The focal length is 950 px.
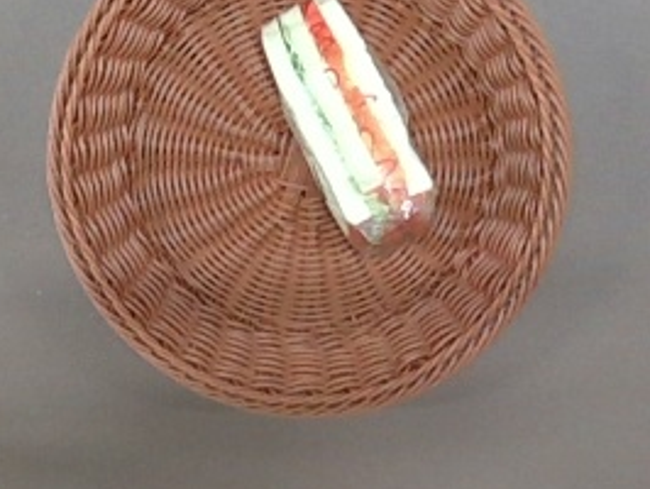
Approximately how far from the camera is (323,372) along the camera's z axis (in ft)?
1.893

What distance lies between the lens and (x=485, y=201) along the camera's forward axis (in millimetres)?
577

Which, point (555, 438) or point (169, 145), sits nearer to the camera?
point (169, 145)

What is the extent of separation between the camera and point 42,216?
1.955 feet

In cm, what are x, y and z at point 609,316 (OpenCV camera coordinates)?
(18.2, 4.7, 60.7)

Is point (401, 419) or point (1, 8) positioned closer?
point (1, 8)

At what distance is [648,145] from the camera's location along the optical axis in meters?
0.587

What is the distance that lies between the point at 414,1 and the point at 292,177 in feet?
0.407

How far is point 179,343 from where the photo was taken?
22.45 inches

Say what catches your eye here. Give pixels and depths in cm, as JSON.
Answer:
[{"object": "round reddish-brown wicker basket", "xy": [184, 216], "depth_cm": 58.4}, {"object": "sandwich", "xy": [350, 118], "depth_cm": 48.4}]

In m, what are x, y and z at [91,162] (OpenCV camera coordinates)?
(-0.136, -0.047, 0.552)

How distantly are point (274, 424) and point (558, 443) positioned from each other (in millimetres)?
188

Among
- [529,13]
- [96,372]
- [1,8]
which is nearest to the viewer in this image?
[529,13]

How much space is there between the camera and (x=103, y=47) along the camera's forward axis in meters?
0.531

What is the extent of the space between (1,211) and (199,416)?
18.3 centimetres

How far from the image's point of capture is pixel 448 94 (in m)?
0.568

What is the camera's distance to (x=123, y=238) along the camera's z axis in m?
0.573

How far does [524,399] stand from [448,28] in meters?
0.241
